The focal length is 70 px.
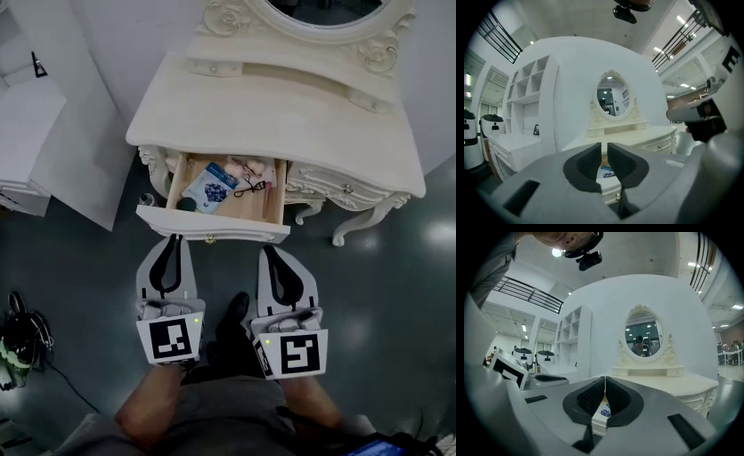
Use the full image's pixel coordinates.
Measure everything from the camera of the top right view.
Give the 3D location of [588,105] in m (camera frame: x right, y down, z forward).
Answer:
(-0.201, -0.063, 0.806)

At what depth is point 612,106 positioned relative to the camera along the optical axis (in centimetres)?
85.0

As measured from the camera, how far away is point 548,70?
626mm

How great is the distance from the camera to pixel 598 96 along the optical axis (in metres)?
0.844

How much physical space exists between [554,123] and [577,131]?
343 mm

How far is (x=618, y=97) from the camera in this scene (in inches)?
34.55

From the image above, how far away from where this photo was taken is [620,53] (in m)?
1.007

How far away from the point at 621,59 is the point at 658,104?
3.294 feet

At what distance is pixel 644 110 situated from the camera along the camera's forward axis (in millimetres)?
859

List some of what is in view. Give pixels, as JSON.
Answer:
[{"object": "oval mirror", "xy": [612, 96]}]

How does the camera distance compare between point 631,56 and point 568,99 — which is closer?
point 568,99

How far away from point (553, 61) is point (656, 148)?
5.181 ft

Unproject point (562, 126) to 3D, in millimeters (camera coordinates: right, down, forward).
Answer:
(-525, 198, 742)

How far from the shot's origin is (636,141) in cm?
38.3

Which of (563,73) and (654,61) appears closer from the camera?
(563,73)

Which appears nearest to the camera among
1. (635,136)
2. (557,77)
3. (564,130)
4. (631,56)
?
(635,136)

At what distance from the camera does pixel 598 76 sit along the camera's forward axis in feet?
2.861

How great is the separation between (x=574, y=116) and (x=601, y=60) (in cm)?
97.3
